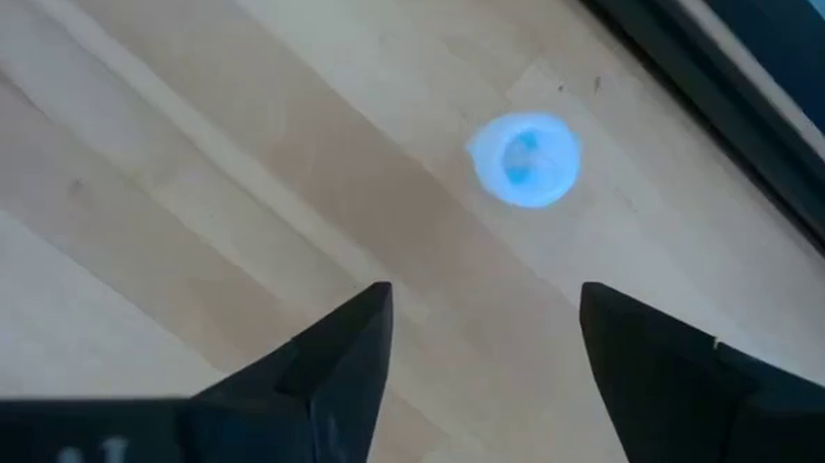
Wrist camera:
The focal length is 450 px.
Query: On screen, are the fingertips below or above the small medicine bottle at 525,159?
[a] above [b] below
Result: b
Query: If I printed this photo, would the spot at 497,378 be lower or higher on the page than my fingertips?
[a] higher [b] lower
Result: b
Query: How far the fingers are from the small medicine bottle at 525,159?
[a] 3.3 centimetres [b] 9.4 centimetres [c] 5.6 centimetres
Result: c
